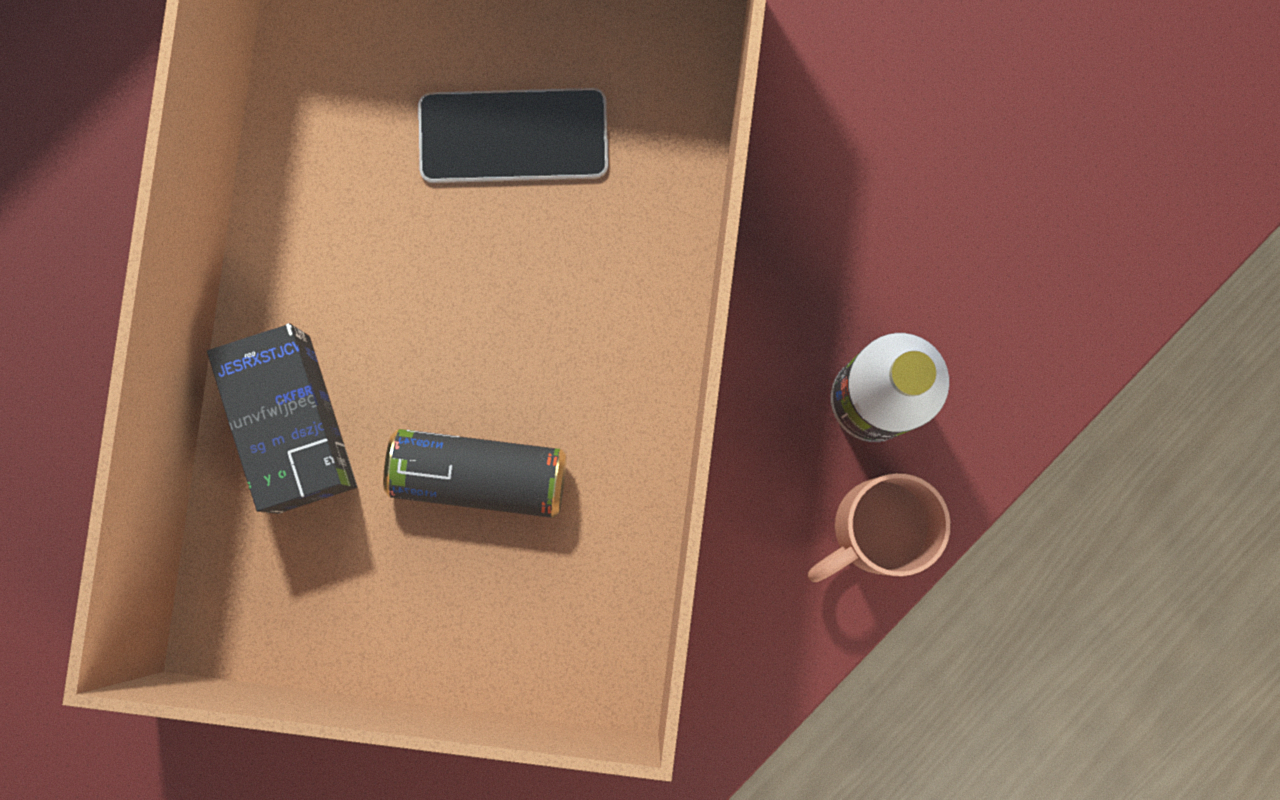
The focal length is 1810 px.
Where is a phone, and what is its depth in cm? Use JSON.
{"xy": [513, 135], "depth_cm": 142.4}
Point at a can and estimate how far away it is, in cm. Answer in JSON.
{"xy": [474, 473], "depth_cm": 135.8}
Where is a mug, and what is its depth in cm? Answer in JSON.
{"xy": [888, 528], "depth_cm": 140.6}
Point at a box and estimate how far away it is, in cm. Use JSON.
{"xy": [282, 419], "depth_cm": 133.3}
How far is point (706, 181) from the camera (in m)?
1.429
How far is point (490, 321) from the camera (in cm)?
142.1
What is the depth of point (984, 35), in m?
1.441
